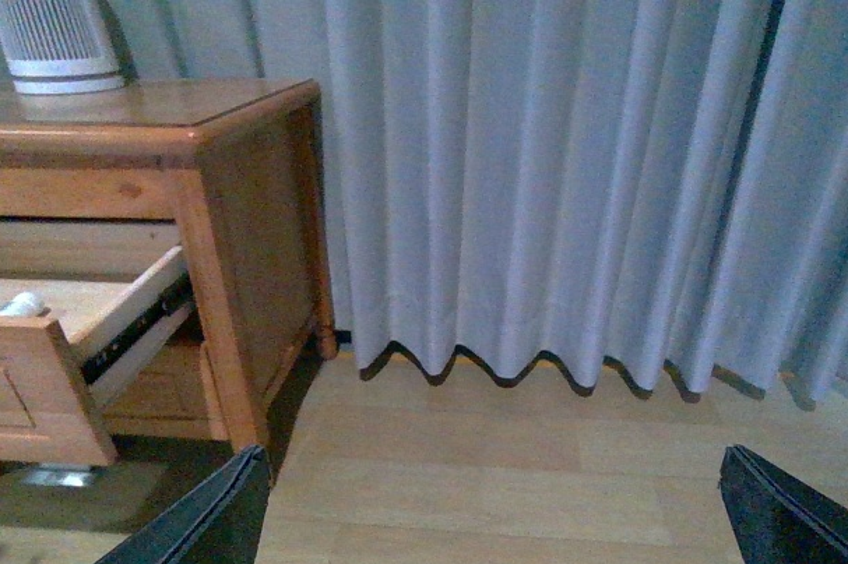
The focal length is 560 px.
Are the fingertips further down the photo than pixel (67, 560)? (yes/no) no
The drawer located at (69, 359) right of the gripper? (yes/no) no
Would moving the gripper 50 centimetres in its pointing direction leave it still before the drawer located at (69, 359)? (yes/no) no
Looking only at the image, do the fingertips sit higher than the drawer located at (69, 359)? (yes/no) no
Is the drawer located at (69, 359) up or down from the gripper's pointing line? down
